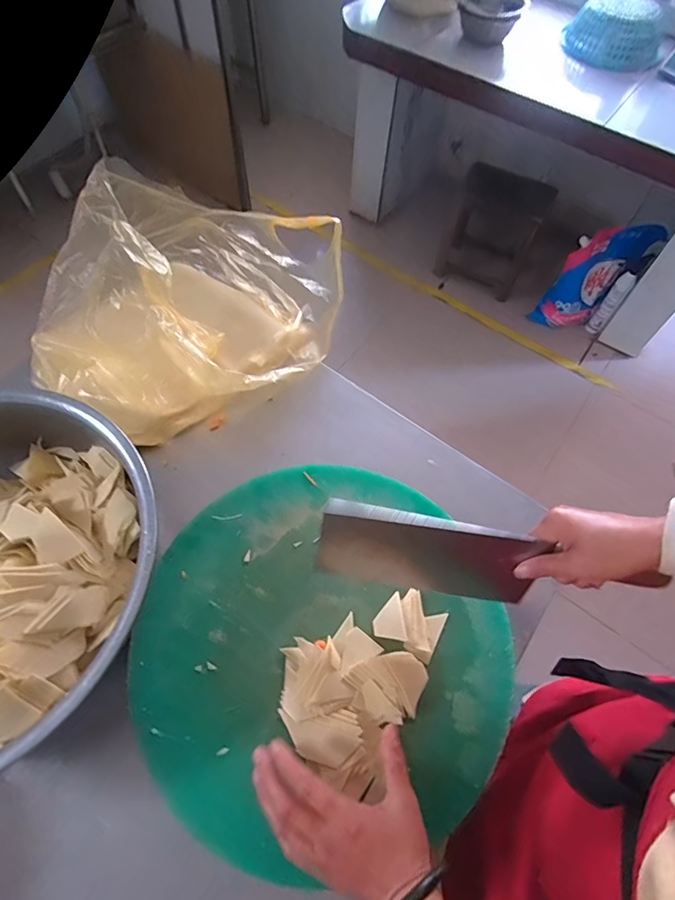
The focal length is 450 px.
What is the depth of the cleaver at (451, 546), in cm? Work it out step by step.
Edges: (325, 509), (553, 553)
Real size ≈ 24.1 cm
Size in pixels = √((553 − 325)² + (553 − 509)²) = 232 px
Distance from the camera = focal length × real size ÷ size in pixels = 450 × 24.1 ÷ 232 = 46.7 cm
